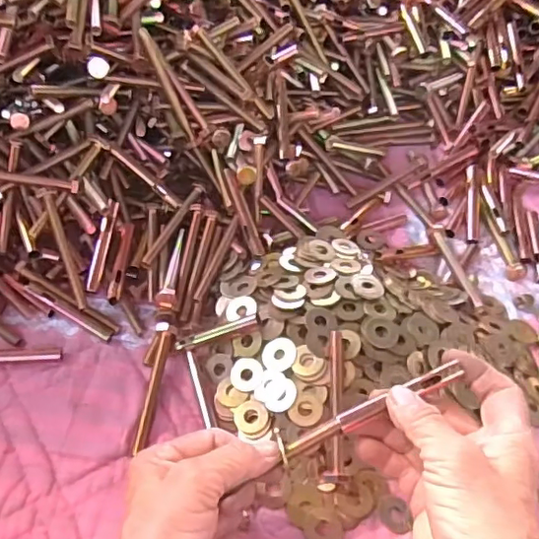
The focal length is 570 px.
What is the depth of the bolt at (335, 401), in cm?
39.9
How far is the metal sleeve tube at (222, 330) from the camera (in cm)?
44.8
